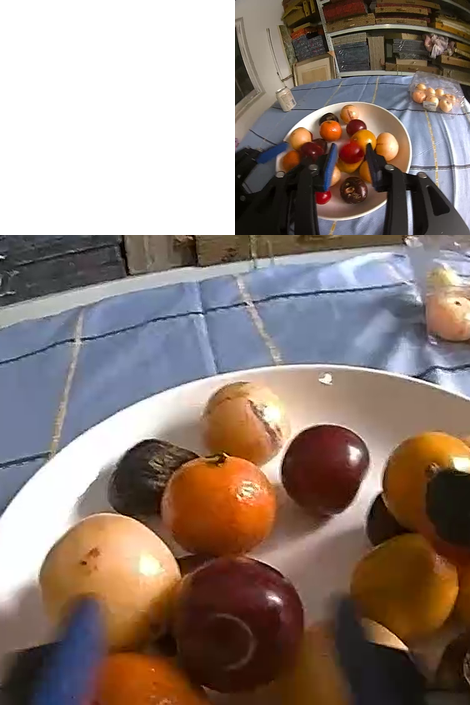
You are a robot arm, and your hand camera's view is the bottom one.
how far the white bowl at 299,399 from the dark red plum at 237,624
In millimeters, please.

164

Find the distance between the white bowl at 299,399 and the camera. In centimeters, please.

27.2

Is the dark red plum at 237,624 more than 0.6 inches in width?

yes

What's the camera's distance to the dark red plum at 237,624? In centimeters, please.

13.5

